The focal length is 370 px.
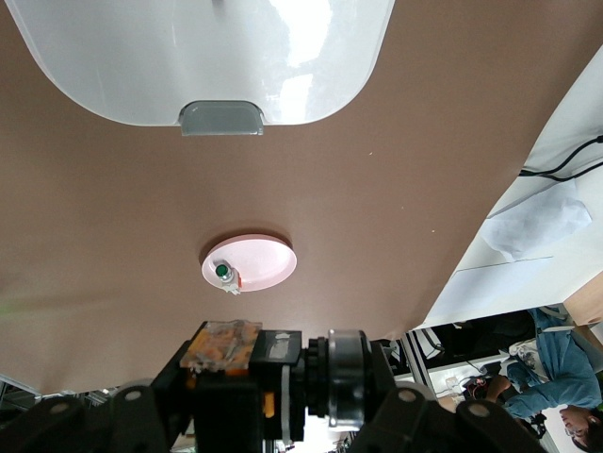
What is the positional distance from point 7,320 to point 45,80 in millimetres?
586

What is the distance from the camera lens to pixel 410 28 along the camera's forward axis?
416mm

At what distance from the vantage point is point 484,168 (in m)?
0.640

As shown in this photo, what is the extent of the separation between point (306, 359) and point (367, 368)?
0.022 metres

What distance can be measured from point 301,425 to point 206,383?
3.4 cm

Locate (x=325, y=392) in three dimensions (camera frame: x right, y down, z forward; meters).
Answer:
(0.007, 0.055, 0.123)

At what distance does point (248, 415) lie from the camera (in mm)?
114

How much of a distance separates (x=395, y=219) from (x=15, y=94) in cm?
59.6

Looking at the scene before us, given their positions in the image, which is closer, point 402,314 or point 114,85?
point 114,85

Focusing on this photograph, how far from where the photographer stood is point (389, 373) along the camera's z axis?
130 mm

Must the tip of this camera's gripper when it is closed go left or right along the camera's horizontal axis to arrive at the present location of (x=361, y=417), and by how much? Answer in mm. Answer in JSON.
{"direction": "right", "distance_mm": 30}

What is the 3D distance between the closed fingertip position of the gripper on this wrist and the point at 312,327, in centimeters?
92.1

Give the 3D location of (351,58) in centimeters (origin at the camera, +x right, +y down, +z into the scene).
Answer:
(3.5, -12.6, 26.7)

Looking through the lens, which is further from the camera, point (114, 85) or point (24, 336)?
point (24, 336)

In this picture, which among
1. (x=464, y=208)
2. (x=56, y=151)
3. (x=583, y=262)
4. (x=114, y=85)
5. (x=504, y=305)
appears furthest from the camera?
(x=504, y=305)

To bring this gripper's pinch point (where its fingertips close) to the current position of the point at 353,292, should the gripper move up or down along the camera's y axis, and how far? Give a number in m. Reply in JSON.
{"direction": "down", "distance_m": 0.094}

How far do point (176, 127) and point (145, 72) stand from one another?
0.222m

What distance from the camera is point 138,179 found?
20.23 inches

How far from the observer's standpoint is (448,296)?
1.092 metres

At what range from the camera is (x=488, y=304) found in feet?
3.992

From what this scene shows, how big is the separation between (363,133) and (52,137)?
0.400 m

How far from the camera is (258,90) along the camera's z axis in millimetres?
272

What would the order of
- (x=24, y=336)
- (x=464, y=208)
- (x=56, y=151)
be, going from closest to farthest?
(x=56, y=151)
(x=464, y=208)
(x=24, y=336)

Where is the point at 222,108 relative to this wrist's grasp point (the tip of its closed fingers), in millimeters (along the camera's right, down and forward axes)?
(-52, -156, 114)

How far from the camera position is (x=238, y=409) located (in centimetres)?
11.4

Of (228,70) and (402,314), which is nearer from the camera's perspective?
(228,70)

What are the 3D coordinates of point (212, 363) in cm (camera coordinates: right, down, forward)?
(-3.1, 4.5, 12.3)
